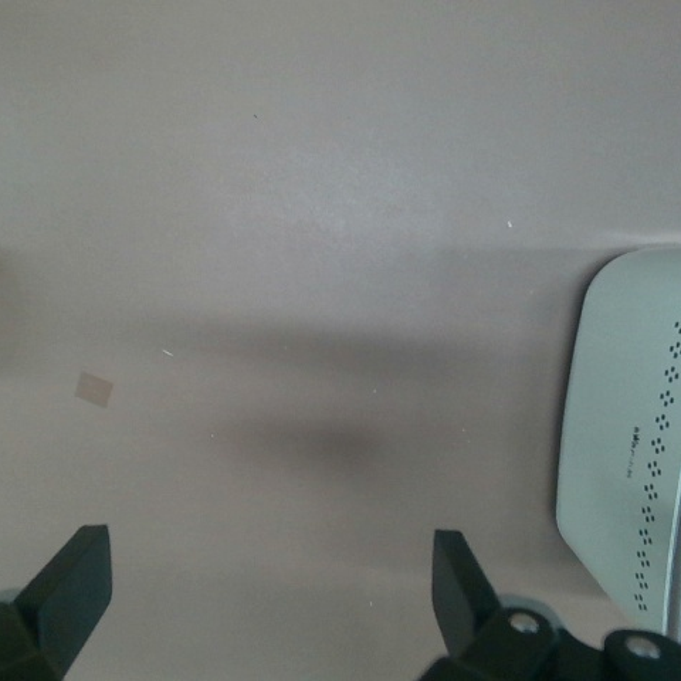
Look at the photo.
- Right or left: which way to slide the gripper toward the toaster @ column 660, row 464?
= right
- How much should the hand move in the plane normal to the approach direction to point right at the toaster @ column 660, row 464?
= right: 7.8 inches, then down: 0.8 inches
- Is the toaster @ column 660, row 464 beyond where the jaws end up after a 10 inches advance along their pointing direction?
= no
